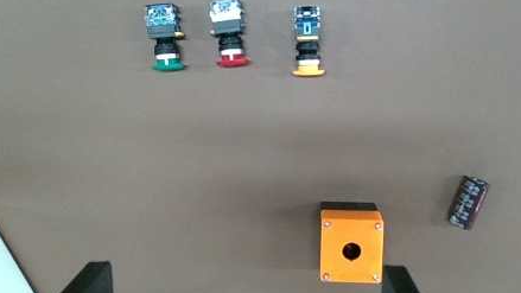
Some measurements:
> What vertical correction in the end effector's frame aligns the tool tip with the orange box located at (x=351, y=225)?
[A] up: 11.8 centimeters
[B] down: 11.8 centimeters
B
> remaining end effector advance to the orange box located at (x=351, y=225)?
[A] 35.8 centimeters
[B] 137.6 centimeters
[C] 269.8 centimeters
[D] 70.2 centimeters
A
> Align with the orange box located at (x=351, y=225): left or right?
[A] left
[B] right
B
